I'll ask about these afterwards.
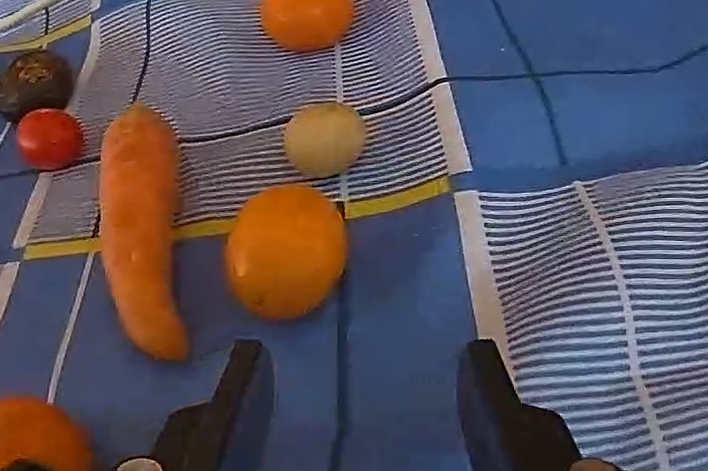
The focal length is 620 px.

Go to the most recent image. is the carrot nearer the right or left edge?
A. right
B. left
B.
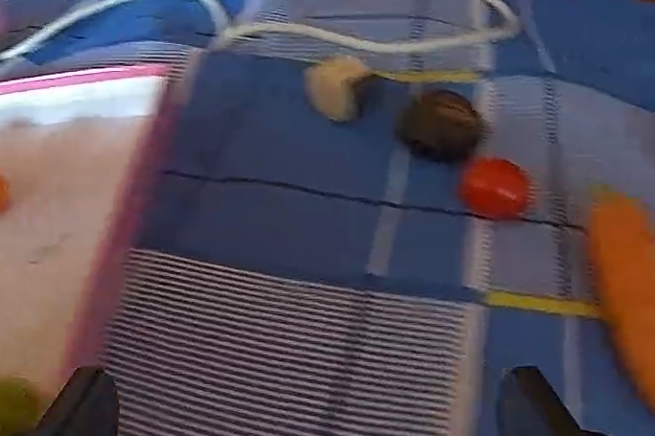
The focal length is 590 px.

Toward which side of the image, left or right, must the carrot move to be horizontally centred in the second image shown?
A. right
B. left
B.
